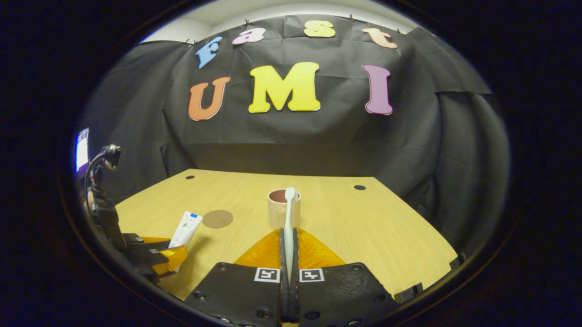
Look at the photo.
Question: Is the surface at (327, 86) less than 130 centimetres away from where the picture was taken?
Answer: Yep

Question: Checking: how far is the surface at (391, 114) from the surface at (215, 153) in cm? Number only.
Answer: 90.7

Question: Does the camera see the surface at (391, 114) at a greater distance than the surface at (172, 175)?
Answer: Nope

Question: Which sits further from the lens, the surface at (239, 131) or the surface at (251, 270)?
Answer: surface at (239, 131)

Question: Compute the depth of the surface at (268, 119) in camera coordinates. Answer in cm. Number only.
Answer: 63.7

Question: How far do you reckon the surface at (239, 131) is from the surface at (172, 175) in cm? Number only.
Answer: 50.7

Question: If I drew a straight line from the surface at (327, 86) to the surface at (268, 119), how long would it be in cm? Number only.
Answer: 32.2

